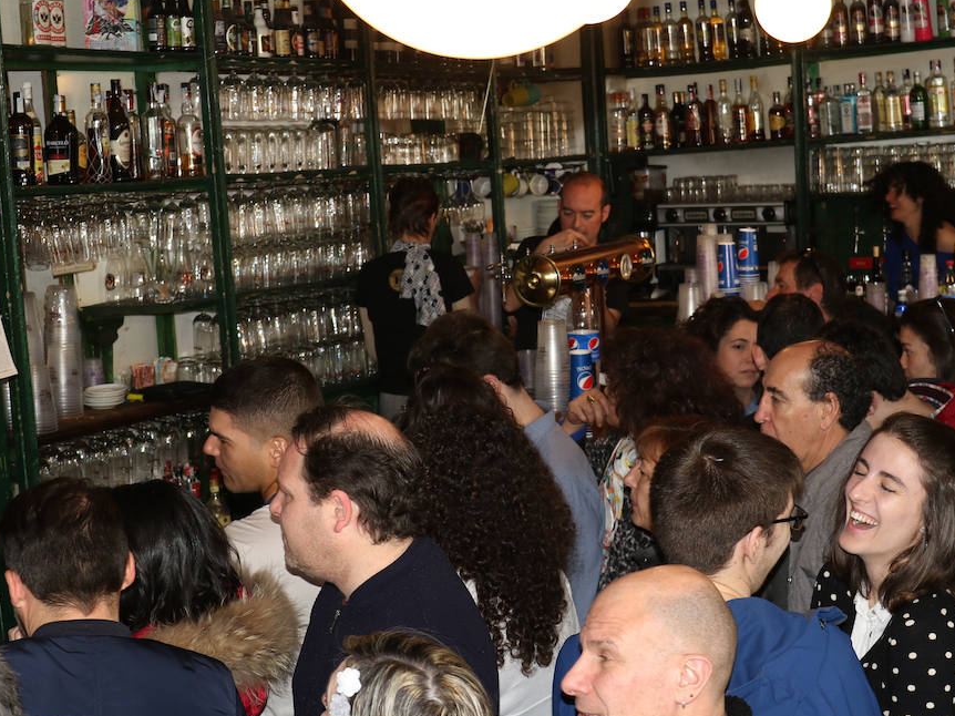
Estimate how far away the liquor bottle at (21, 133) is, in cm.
480.5
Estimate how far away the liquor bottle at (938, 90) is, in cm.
743.4
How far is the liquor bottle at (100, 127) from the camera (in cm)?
515.2
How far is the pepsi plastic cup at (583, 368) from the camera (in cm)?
421.5
